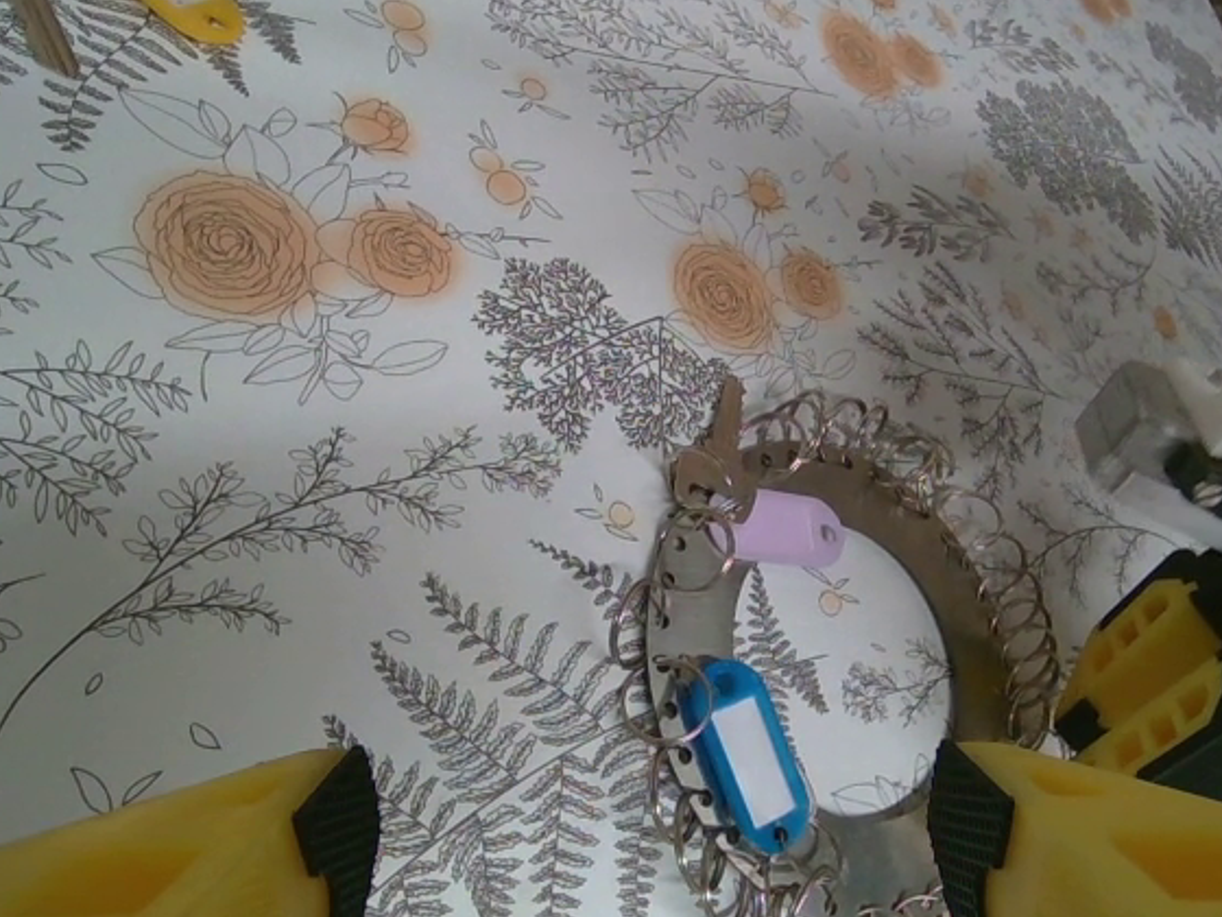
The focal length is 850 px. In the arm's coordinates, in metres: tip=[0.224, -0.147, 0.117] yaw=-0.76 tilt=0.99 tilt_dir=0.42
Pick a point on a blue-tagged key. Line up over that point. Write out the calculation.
Blue-tagged key: at (753, 776)
Spot straight below the gripper: (400, 825)
Offset right in the picture: about 0.084 m
Offset up in the picture: about 0.012 m
Picture right, in the arm's axes = (cos(yaw), sin(yaw)) = (cos(-0.76), sin(-0.76)) = (0.725, -0.689)
Picture up, in the arm's axes = (-sin(yaw), cos(yaw)) = (0.689, 0.725)
Move = offset right * picture right + offset up * picture up = 0.084 * (0.725, -0.689) + 0.012 * (0.689, 0.725) = (0.069, -0.049) m
Target = tip + move = (0.224, -0.147) + (0.069, -0.049) = (0.293, -0.196) m
Distance to move = sqrt(0.069^2 + (-0.049)^2) = 0.085 m
Lined up to begin with (within 0.02 m)? 0.085 >= 0.02, so no
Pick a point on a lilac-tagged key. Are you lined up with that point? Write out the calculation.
Lilac-tagged key: at (793, 531)
Spot straight below the gripper: (400, 825)
Offset right in the picture: about 0.109 m
Offset up in the picture: about 0.084 m
Picture right, in the arm's axes = (cos(yaw), sin(yaw)) = (cos(-0.76), sin(-0.76)) = (0.725, -0.689)
Picture up, in the arm's axes = (-sin(yaw), cos(yaw)) = (0.689, 0.725)
Move = offset right * picture right + offset up * picture up = 0.109 * (0.725, -0.689) + 0.084 * (0.689, 0.725) = (0.137, -0.014) m
Target = tip + move = (0.224, -0.147) + (0.137, -0.014) = (0.361, -0.161) m
Distance to move = sqrt(0.137^2 + (-0.014)^2) = 0.138 m
Lined up (within 0.02 m)? 0.138 >= 0.02, so no
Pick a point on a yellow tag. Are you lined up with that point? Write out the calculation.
Yellow tag: at (186, 1)
Spot straight below the gripper: (400, 825)
Offset right in the picture: about -0.079 m
Offset up in the picture: about 0.192 m
Picture right, in the arm's axes = (cos(yaw), sin(yaw)) = (cos(-0.76), sin(-0.76)) = (0.725, -0.689)
Picture up, in the arm's axes = (-sin(yaw), cos(yaw)) = (0.689, 0.725)
Move = offset right * picture right + offset up * picture up = -0.079 * (0.725, -0.689) + 0.192 * (0.689, 0.725) = (0.075, 0.194) m
Target = tip + move = (0.224, -0.147) + (0.075, 0.194) = (0.299, 0.047) m
Distance to move = sqrt(0.075^2 + 0.194^2) = 0.208 m
Lined up (within 0.02 m)? 0.208 >= 0.02, so no
